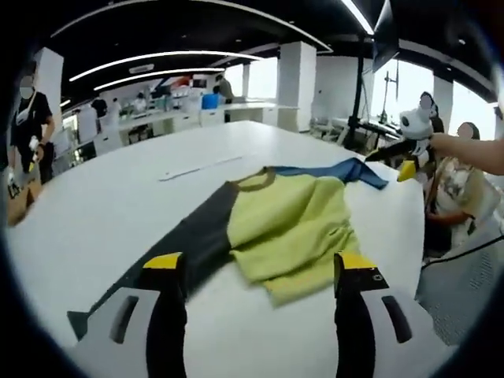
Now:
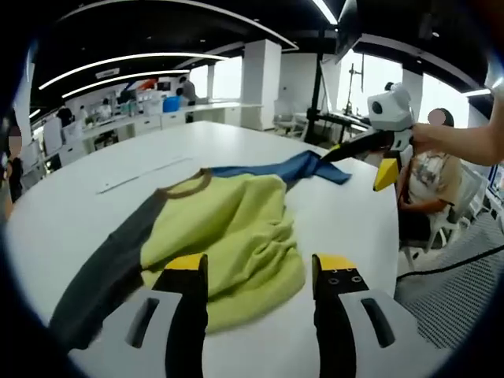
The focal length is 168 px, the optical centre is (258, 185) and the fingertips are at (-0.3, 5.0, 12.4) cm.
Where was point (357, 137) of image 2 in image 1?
[390, 144]
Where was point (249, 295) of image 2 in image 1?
[322, 268]
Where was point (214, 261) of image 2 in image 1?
[295, 241]
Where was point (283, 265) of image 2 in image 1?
[346, 245]
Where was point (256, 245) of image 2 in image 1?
[329, 229]
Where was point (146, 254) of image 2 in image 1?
[233, 235]
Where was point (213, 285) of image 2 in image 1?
[299, 258]
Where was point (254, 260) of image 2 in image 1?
[328, 240]
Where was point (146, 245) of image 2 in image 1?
[231, 228]
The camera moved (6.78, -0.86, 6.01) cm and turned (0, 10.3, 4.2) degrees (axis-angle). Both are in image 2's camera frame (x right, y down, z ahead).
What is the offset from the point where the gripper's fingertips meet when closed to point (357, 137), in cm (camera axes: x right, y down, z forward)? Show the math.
Same point in image 1: (390, 144)
Lens distortion: too large to triangulate
Depth ≈ 25.8 cm
Right of the camera ≈ 18.1 cm
Down from the camera ≈ -8.8 cm
Offset = (right, down, depth) - fingertips = (18.1, -8.8, 25.8) - (-0.3, 5.0, 12.4) = (18.4, -13.8, 13.4) cm
Would closing now pinch that exact spot? no
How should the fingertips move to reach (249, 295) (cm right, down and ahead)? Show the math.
Same point in image 1: (322, 268)
Lens distortion: too large to triangulate
Depth ≈ 14.8 cm
Right of the camera ≈ -1.0 cm
Down from the camera ≈ 11.6 cm
Offset = (right, down, depth) - fingertips = (-1.0, 11.6, 14.8) - (-0.3, 5.0, 12.4) = (-0.7, 6.6, 2.4) cm
Would closing now pinch that exact spot? no
